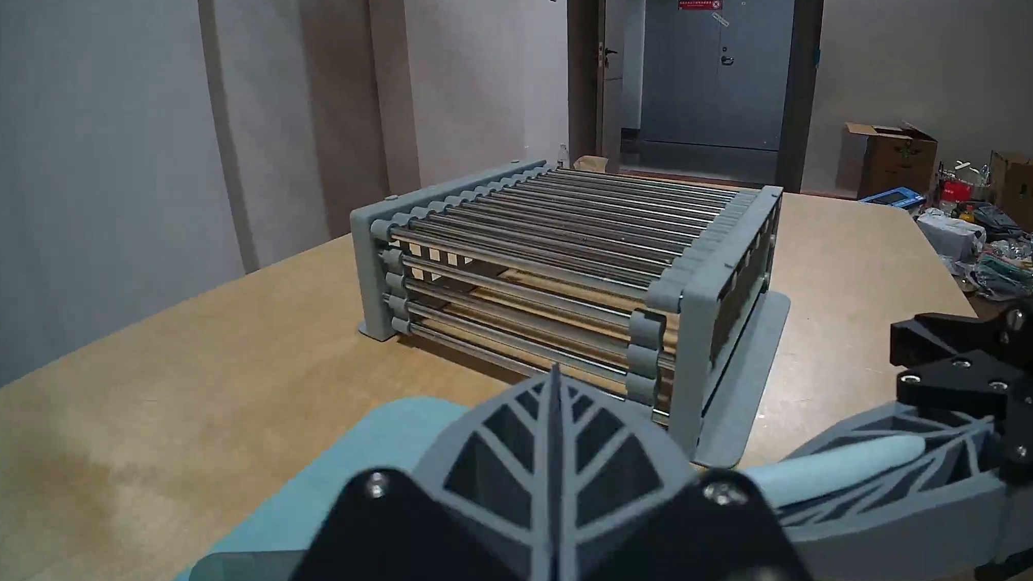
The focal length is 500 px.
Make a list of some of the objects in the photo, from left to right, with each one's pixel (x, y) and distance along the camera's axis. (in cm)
1. gray metal roller rack: [654, 295], 21.4 cm
2. cardboard box: [874, 159], 287.9 cm

